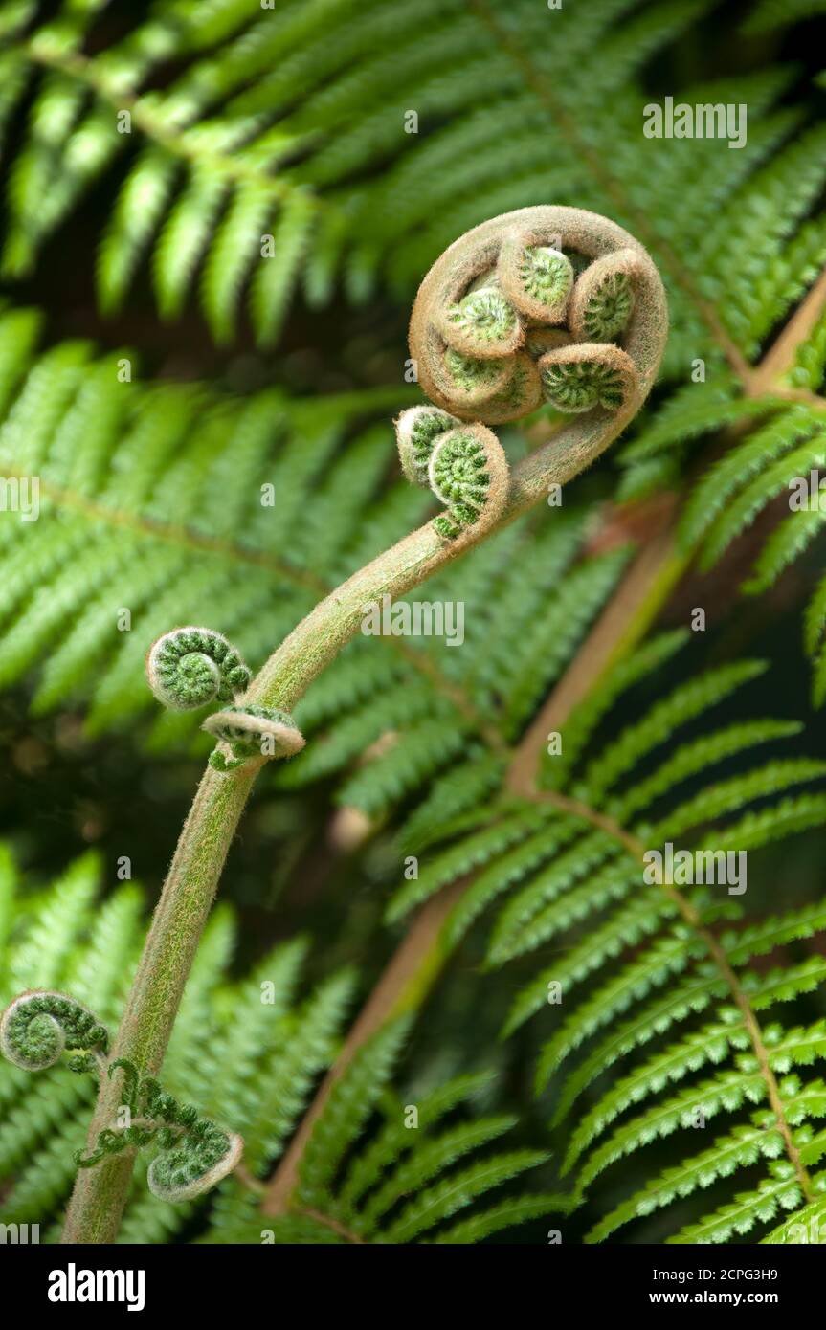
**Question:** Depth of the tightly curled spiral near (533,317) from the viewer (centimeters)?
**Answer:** Maybe 43.7 centimeters.

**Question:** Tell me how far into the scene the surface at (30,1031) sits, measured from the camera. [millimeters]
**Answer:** Its depth is about 441 millimeters.

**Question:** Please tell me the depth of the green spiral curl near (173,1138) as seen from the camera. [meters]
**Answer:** I'd estimate 0.443 meters.

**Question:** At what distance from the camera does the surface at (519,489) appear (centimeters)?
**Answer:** It's 43.5 centimeters away.

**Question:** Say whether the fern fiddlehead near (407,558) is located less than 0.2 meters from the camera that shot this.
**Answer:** No.

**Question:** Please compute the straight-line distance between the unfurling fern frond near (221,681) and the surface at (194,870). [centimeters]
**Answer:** ~4.1 centimeters

